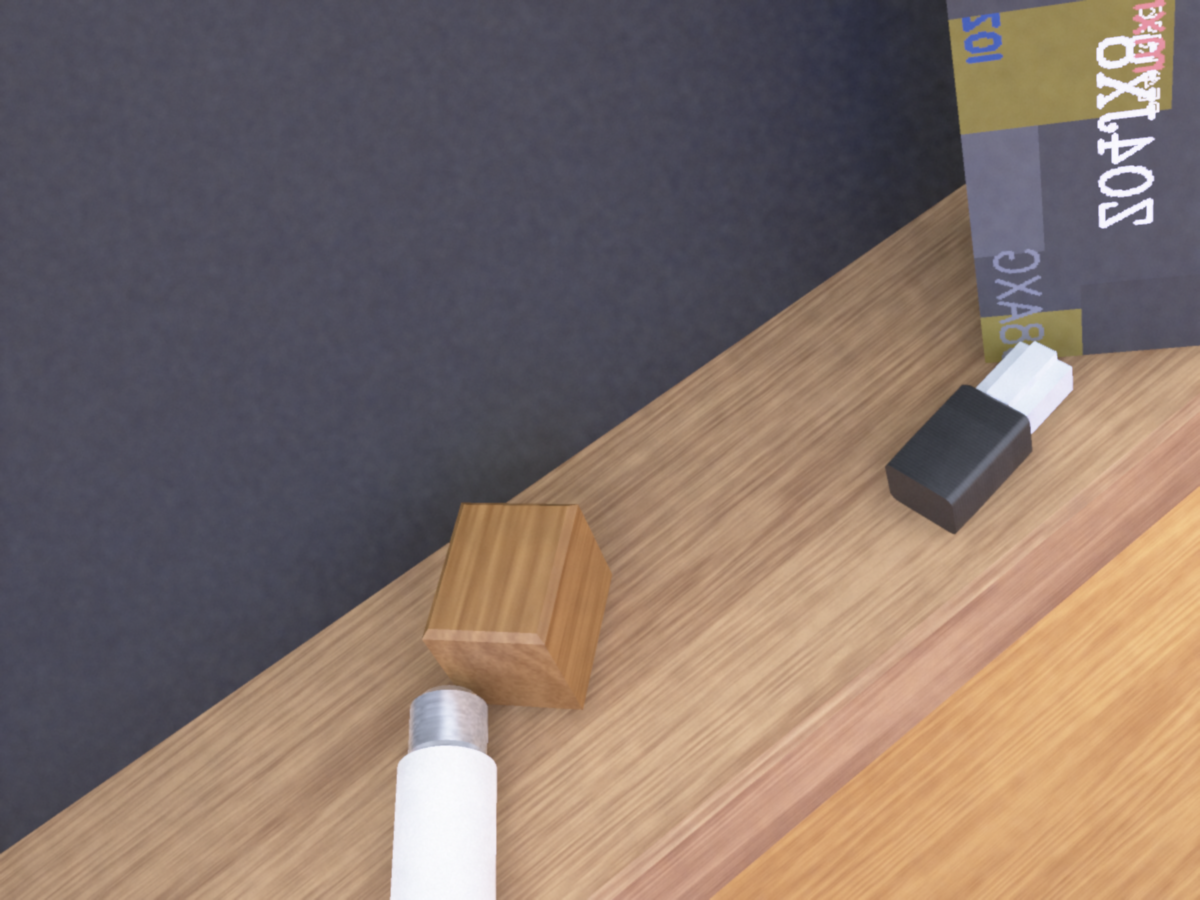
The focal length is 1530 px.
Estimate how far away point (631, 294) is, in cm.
29.6
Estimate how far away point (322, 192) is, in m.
0.244
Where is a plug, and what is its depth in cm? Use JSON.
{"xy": [978, 437], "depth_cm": 27.8}
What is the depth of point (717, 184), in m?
0.291
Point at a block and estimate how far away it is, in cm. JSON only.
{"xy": [520, 604], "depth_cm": 26.4}
